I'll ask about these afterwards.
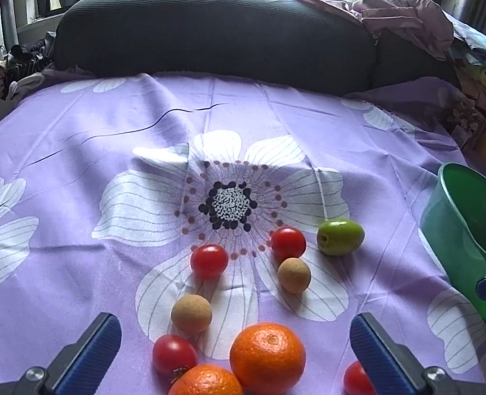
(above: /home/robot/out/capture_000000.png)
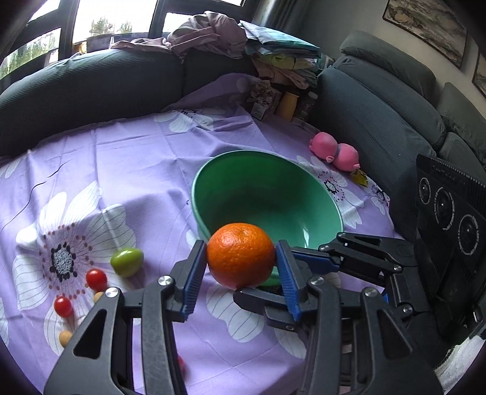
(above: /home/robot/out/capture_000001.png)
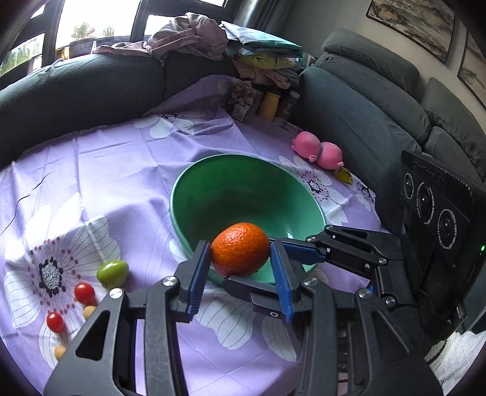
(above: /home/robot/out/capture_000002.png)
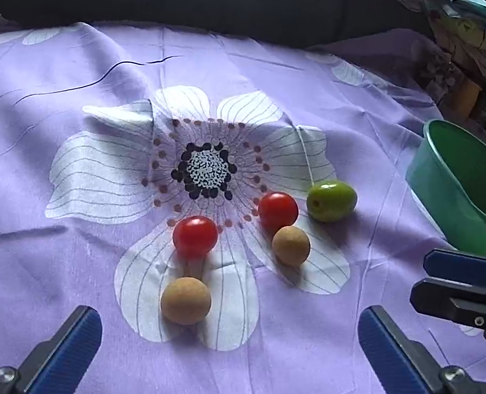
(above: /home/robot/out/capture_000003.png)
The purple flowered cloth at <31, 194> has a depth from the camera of 16.8 cm.
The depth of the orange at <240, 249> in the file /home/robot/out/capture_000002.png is 10.6 cm.
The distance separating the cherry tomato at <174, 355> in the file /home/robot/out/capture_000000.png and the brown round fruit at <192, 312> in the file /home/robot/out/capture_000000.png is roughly 3.2 cm.
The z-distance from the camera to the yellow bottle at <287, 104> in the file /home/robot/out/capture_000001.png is 64.9 cm.
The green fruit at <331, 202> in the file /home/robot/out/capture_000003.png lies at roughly 22.9 cm from the camera.
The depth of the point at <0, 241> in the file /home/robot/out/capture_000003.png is 13.9 cm.
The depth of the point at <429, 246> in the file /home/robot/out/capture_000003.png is 21.6 cm.
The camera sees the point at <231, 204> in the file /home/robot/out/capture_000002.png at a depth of 30.8 cm.
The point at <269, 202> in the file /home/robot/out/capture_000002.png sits 31.5 cm from the camera.
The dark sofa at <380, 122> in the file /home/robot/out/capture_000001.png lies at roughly 54.0 cm from the camera.
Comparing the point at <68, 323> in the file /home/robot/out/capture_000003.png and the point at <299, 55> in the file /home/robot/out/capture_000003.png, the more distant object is the point at <299, 55> in the file /home/robot/out/capture_000003.png.
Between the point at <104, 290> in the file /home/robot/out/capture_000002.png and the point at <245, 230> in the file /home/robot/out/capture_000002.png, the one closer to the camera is the point at <245, 230> in the file /home/robot/out/capture_000002.png.
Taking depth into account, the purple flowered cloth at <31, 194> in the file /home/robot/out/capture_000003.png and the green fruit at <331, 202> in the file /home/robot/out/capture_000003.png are 21.3 cm apart.
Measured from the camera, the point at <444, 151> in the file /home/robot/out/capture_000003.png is 32.8 cm away.
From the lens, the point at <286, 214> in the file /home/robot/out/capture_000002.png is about 30.3 cm away.
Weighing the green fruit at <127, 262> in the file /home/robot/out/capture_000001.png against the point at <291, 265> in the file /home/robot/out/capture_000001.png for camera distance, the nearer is the point at <291, 265> in the file /home/robot/out/capture_000001.png.
